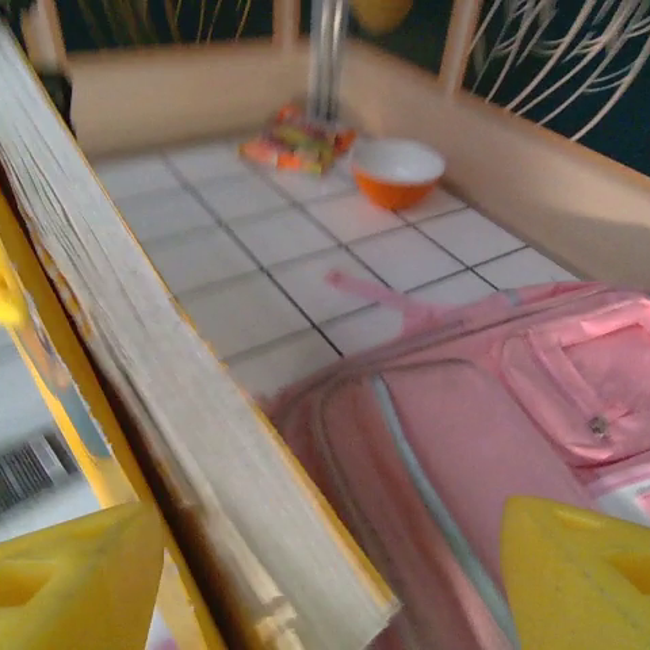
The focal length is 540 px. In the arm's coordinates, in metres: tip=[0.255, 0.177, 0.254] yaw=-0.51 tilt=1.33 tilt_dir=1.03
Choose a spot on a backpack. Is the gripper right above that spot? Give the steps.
Backpack: at (532, 406)
Where the gripper would land: (314, 588)
Gap right in the image: about 0.164 m
Gap up in the image: about 0.194 m
Image right, in the arm's axes = (cos(yaw), sin(yaw)) = (cos(-0.51), sin(-0.51)) = (0.873, -0.488)
Image up, in the arm's axes = (-sin(yaw), cos(yaw)) = (0.488, 0.873)
Move = gap right * image right + gap up * image up = 0.164 * (0.873, -0.488) + 0.194 * (0.488, 0.873) = (0.238, 0.089) m
Target = tip + move = (0.255, 0.177) + (0.238, 0.089) = (0.493, 0.266) m
Length of the move = sqrt(0.238^2 + 0.089^2) = 0.254 m
Lined up (within 0.02 m)? 0.254 >= 0.02, so no
